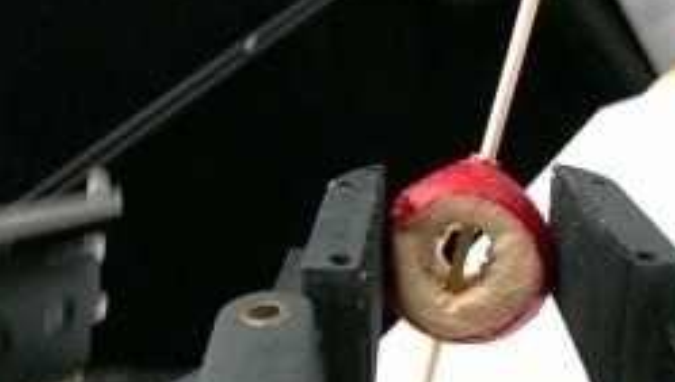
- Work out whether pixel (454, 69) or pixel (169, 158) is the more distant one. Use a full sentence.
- Between pixel (454, 69) and pixel (169, 158), the more distant from the lens is pixel (454, 69).
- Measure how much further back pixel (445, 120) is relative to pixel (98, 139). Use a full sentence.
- Depth-wise, pixel (445, 120) exceeds pixel (98, 139) by 0.22 metres.
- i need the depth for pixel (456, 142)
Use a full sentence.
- The distance from the camera to pixel (456, 142) is 1.50 metres.
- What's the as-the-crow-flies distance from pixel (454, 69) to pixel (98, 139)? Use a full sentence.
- Taking depth into account, pixel (454, 69) and pixel (98, 139) are 0.85 metres apart.
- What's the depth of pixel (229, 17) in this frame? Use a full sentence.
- Pixel (229, 17) sits 1.36 metres from the camera.
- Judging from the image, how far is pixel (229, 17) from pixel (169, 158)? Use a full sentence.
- Taking depth into account, pixel (229, 17) and pixel (169, 158) are 0.34 metres apart.
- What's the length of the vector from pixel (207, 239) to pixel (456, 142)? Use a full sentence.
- The real-world distance between pixel (207, 239) and pixel (456, 142) is approximately 0.65 metres.
